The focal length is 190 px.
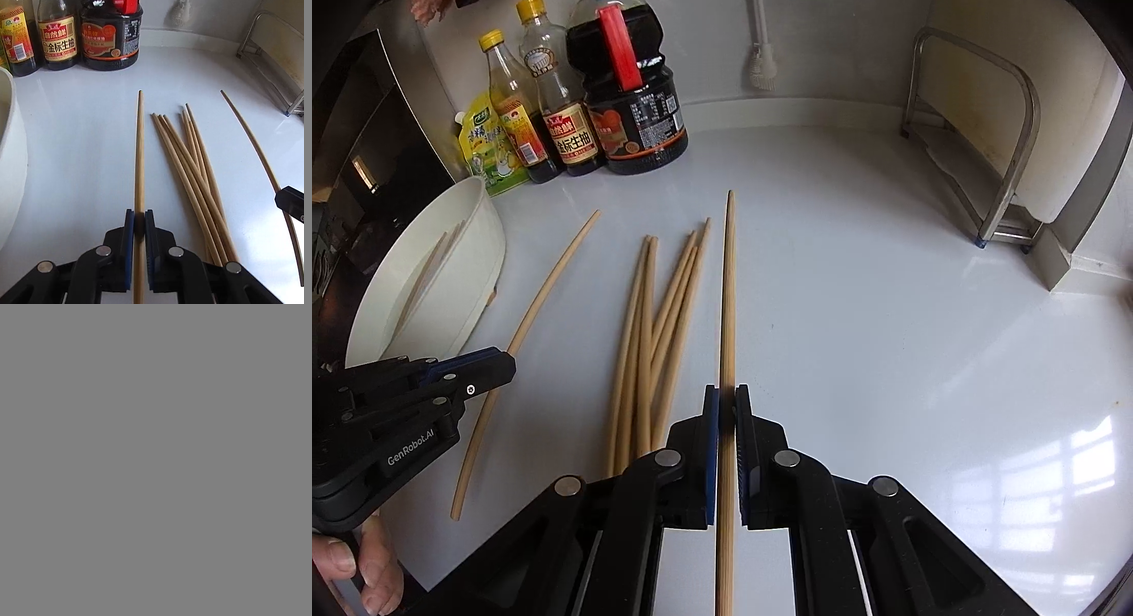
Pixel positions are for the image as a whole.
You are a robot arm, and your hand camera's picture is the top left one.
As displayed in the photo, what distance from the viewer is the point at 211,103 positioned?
282 mm

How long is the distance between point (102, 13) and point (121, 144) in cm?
19.3

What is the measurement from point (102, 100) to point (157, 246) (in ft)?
0.715

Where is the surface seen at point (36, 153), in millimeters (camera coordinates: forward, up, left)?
(191, 1, 137)

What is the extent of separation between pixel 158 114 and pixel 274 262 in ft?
0.810

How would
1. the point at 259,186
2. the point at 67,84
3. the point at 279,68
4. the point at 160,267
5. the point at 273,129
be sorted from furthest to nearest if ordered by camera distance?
the point at 279,68 > the point at 273,129 > the point at 67,84 > the point at 259,186 > the point at 160,267

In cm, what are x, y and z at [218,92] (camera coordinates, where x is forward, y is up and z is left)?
(30.4, 10.6, -11.7)

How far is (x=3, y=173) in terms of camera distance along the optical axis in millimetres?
104

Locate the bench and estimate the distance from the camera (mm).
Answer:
[84, 134], 214 mm

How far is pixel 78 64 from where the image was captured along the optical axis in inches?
11.57

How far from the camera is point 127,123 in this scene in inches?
9.16

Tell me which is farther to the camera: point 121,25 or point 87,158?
point 121,25

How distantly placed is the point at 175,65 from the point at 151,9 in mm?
134

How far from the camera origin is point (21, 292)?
41mm

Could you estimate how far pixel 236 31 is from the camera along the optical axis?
366 mm

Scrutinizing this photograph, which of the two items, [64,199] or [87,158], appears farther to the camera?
[87,158]

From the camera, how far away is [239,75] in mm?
360

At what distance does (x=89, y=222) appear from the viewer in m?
0.162
